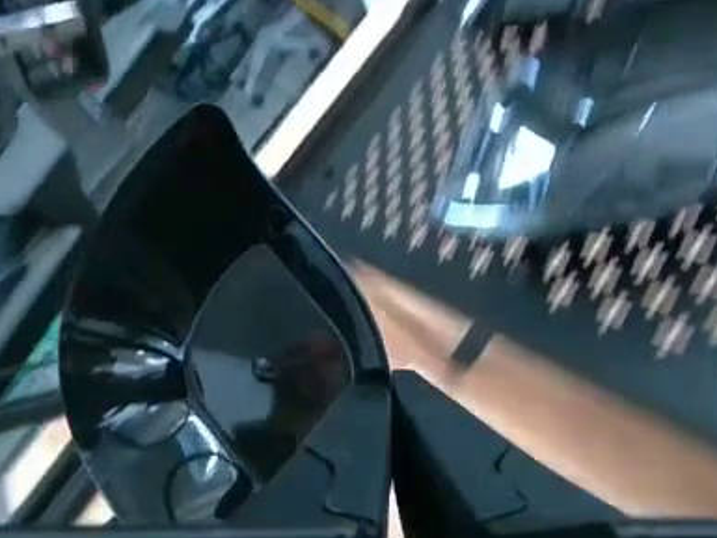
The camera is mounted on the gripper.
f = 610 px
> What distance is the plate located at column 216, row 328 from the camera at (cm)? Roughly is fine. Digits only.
13
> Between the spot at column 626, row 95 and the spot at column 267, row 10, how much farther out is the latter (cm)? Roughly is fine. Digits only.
275
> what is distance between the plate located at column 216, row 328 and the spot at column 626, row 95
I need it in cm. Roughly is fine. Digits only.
13
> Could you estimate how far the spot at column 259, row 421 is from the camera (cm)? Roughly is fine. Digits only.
13
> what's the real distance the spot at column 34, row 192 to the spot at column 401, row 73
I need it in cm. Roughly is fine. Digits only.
55
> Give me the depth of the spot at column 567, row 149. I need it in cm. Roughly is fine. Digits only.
18
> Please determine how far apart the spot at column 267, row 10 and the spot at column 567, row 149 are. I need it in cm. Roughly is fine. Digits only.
305
